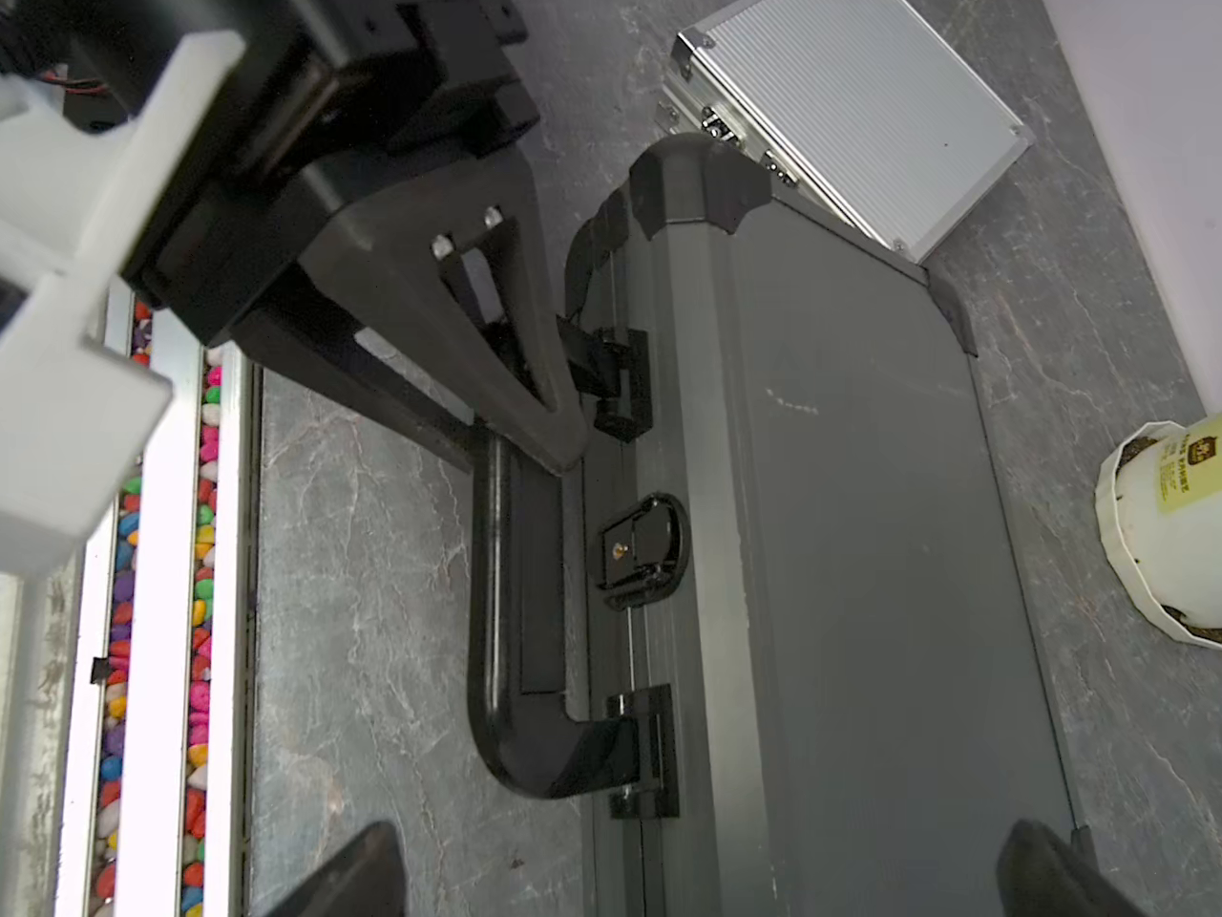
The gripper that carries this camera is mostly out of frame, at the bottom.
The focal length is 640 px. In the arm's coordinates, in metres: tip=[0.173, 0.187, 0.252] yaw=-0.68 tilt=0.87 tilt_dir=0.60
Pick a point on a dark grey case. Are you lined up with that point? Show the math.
Dark grey case: pixel (823, 672)
Where the gripper would land, going straight down: (540, 789)
Offset right in the image ≈ 0.074 m
Offset up in the image ≈ 0.039 m
Image right, in the arm's axes = (cos(yaw), sin(yaw)) = (cos(-0.68), sin(-0.68)) = (0.778, -0.629)
Image up, in the arm's axes = (-sin(yaw), cos(yaw)) = (0.629, 0.778)
Move = offset right · image right + offset up · image up = 0.074 · (0.778, -0.629) + 0.039 · (0.629, 0.778) = (0.082, -0.016) m
Goal = tip + move = (0.173, 0.187) + (0.082, -0.016) = (0.255, 0.171) m
Length of the move = √(0.082² + (-0.016)²) = 0.084 m
Lined up (within 0.02 m)? 0.084 ≥ 0.02, so no
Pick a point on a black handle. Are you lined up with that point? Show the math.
Black handle: pixel (556, 757)
Where the gripper would land, going straight down: (540, 789)
Offset right in the image ≈ -0.013 m (measured in the arm's xy plane; from this camera angle, the point appears right of the landing spot)
Offset up in the image ≈ 0.014 m
Image right, in the arm's axes = (cos(yaw), sin(yaw)) = (cos(-0.68), sin(-0.68)) = (0.778, -0.629)
Image up, in the arm's axes = (-sin(yaw), cos(yaw)) = (0.629, 0.778)
Move = offset right · image right + offset up · image up = -0.013 · (0.778, -0.629) + 0.014 · (0.629, 0.778) = (-0.001, 0.019) m
Goal = tip + move = (0.173, 0.187) + (-0.001, 0.019) = (0.172, 0.206) m
Length of the move = √((-0.001)² + 0.019²) = 0.019 m
Lined up (within 0.02 m)? 0.019 < 0.02, so yes
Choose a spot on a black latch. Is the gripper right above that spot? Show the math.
Black latch: pixel (645, 553)
Where the gripper would land, going straight down: (540, 789)
Offset right in the image ≈ 0.012 m
Offset up in the image ≈ 0.071 m
Image right, in the arm's axes = (cos(yaw), sin(yaw)) = (cos(-0.68), sin(-0.68)) = (0.778, -0.629)
Image up, in the arm's axes = (-sin(yaw), cos(yaw)) = (0.629, 0.778)
Move = offset right · image right + offset up · image up = 0.012 · (0.778, -0.629) + 0.071 · (0.629, 0.778) = (0.054, 0.048) m
Goal = tip + move = (0.173, 0.187) + (0.054, 0.048) = (0.227, 0.235) m
Length of the move = √(0.054² + 0.048²) = 0.072 m
Lined up (within 0.02 m)? 0.072 ≥ 0.02, so no
